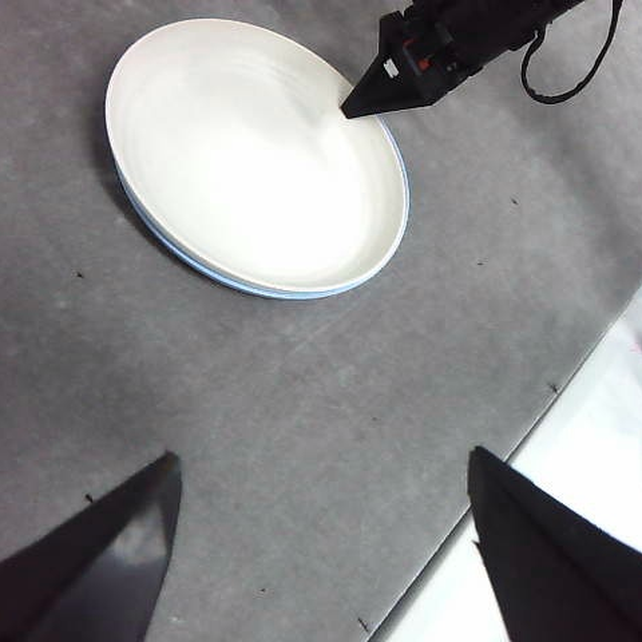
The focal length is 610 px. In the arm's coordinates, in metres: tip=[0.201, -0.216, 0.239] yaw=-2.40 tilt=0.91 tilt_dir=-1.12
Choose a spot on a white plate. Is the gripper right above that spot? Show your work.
White plate: pixel (277, 194)
Going straight down, the gripper lands at: (181, 580)
Offset right in the picture ≈ 0.035 m
Offset up in the picture ≈ 0.241 m
Picture right, in the arm's axes = (cos(yaw), sin(yaw)) = (cos(-2.40), sin(-2.40)) = (-0.737, -0.675)
Picture up, in the arm's axes = (-sin(yaw), cos(yaw)) = (0.675, -0.737)
Move = offset right × picture right + offset up × picture up = 0.035 × (-0.737, -0.675) + 0.241 × (0.675, -0.737) = (0.137, -0.201) m
Goal = tip + move = (0.201, -0.216) + (0.137, -0.201) = (0.338, -0.417) m
Length of the move = √(0.137² + (-0.201)²) = 0.243 m
Lined up (within 0.02 m)? 0.243 ≥ 0.02, so no
